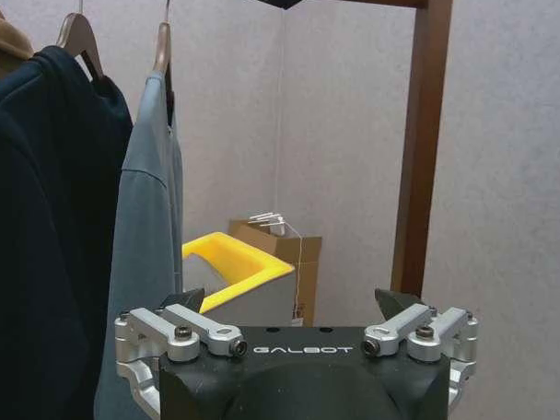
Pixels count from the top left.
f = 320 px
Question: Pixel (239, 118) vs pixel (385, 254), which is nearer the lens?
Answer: pixel (385, 254)

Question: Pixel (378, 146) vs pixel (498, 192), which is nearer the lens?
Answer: pixel (498, 192)

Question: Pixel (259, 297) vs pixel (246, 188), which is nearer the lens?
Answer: pixel (259, 297)

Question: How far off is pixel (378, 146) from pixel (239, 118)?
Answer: 0.88 meters

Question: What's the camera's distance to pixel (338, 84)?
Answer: 1.65 meters

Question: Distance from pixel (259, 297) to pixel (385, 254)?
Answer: 0.60 meters

